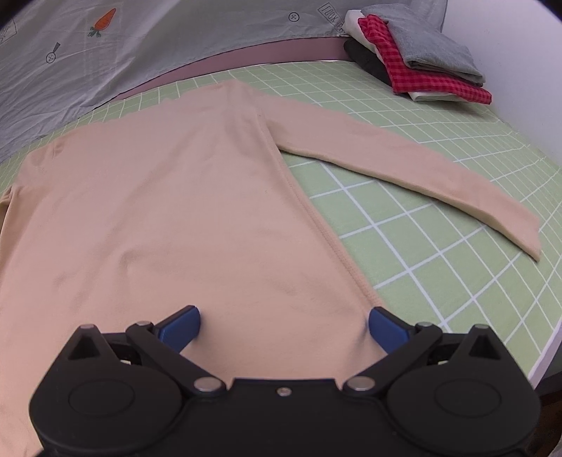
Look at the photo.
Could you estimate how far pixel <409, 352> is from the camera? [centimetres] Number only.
6.8
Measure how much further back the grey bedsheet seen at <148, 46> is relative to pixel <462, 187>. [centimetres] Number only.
12.2
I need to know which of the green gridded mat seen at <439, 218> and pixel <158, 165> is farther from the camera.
pixel <158, 165>
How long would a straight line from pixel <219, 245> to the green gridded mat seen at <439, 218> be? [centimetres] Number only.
18.8
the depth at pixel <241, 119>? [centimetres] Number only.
30.0
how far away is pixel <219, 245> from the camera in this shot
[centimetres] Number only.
18.2
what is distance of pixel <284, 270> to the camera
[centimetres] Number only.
17.3
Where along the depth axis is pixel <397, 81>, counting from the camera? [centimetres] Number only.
37.6
